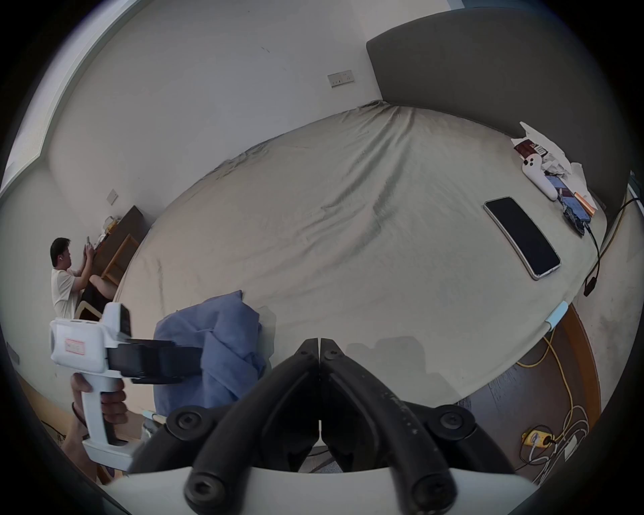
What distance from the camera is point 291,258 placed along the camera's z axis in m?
0.31

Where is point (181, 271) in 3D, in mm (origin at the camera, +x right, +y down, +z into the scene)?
(-376, 37, 422)

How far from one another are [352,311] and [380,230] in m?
0.14

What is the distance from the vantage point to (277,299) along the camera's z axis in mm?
265

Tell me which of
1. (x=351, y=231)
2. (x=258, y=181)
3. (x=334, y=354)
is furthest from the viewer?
(x=258, y=181)

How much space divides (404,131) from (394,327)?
0.64 metres

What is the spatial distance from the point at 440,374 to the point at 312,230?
0.29 metres

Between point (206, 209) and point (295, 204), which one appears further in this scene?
point (206, 209)

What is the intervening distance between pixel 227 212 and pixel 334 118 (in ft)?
3.08

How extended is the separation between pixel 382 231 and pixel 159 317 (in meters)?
0.53

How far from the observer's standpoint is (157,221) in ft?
3.55

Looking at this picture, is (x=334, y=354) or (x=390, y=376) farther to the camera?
(x=390, y=376)

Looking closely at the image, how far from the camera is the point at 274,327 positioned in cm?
23.8

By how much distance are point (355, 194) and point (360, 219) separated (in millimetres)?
82

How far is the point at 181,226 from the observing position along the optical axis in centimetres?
66.8

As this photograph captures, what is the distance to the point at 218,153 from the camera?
113.8 cm

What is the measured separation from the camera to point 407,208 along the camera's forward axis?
294 mm

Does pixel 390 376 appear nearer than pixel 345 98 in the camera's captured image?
Yes

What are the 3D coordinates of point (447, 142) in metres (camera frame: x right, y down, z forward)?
(0.361, -0.332, 0.404)

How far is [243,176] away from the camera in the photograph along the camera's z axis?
740 mm

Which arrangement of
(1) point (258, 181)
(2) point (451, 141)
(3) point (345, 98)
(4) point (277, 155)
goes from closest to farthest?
(2) point (451, 141)
(1) point (258, 181)
(4) point (277, 155)
(3) point (345, 98)

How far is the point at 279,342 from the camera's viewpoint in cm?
22.1

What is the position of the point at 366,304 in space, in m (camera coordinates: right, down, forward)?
(0.052, 0.056, 0.219)
